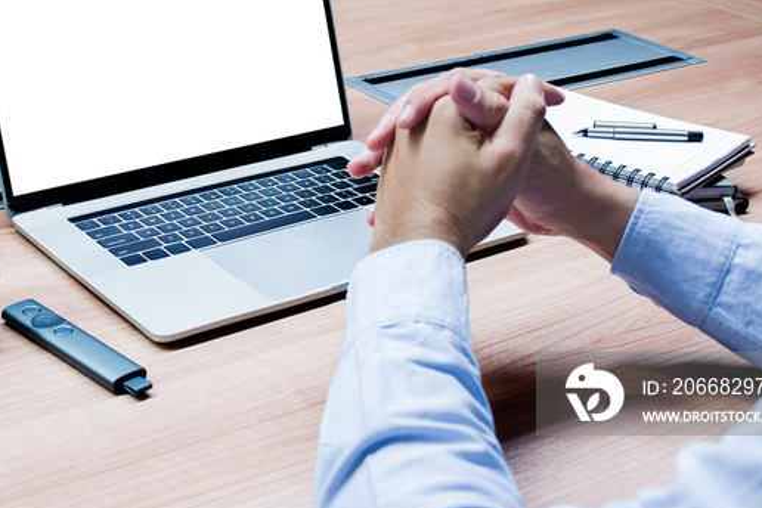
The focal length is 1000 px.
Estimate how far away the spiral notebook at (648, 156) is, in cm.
110.5
